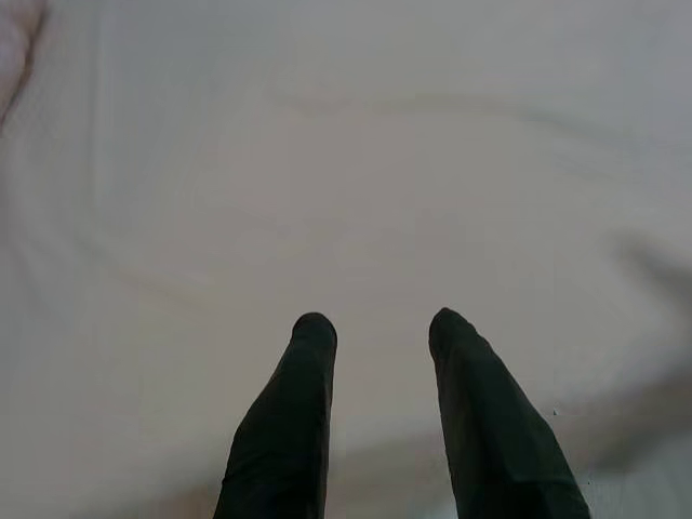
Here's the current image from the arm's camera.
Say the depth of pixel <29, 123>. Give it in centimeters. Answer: Maybe 51 centimeters.
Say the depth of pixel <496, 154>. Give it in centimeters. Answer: Maybe 41 centimeters.
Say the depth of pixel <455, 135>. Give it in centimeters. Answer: Maybe 42 centimeters.
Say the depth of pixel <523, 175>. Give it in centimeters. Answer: Maybe 39 centimeters.
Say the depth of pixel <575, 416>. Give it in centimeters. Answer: Maybe 30 centimeters.
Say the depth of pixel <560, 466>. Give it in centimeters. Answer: Maybe 6 centimeters.
